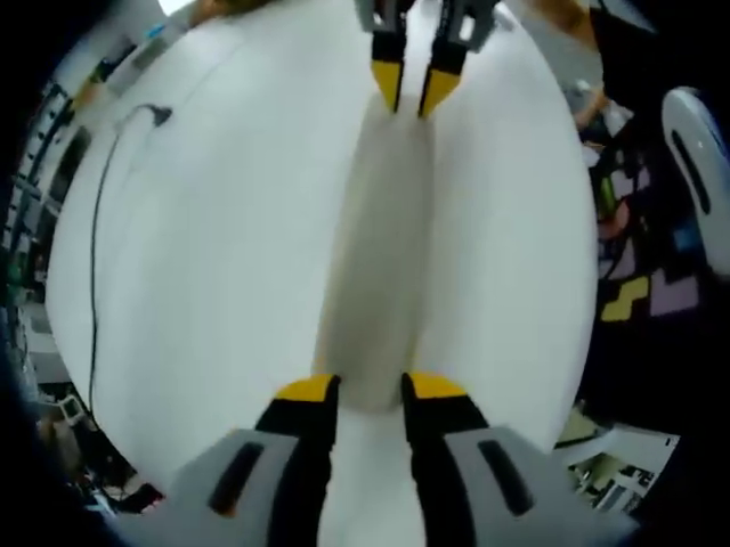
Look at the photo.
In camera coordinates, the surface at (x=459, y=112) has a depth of 7.6 inches.
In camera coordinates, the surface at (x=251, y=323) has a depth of 6.1 inches.
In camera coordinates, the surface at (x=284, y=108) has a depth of 7.5 inches.
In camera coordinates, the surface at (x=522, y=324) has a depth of 6.2 inches.
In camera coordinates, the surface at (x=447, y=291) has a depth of 6.4 inches.
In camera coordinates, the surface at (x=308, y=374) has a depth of 5.9 inches.
